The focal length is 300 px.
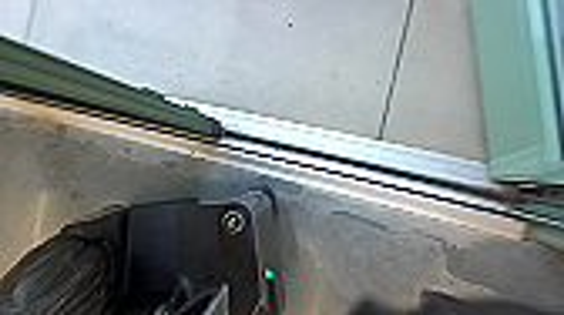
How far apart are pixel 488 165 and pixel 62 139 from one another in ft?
5.139

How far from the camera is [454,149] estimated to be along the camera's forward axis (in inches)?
37.03

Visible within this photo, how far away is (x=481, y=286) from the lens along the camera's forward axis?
35.83 inches

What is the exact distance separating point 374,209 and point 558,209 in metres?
0.502

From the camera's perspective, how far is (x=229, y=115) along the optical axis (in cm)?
109.2

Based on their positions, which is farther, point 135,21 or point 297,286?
point 135,21

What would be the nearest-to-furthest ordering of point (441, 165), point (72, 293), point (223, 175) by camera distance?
point (72, 293), point (441, 165), point (223, 175)

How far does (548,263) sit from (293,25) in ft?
3.563

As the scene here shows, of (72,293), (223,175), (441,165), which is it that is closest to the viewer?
(72,293)

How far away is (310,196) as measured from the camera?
102.0cm

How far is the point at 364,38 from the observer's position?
1.016 m

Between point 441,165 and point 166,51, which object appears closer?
point 441,165

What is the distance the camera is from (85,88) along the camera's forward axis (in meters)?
0.526

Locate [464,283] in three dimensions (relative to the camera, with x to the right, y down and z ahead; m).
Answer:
(0.559, 0.383, 0.919)

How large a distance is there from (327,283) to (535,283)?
60.4 centimetres

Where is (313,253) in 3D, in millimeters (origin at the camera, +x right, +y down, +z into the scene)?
(110, 318, 1006)

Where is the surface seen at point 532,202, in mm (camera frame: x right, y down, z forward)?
(748, 135, 900)

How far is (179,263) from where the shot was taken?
0.805 m

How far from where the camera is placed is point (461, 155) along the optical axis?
0.936m

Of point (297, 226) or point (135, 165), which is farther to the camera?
point (135, 165)

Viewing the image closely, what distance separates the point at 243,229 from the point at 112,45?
37.89 inches

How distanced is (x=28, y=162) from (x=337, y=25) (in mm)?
1354

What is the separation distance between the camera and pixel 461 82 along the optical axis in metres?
0.948
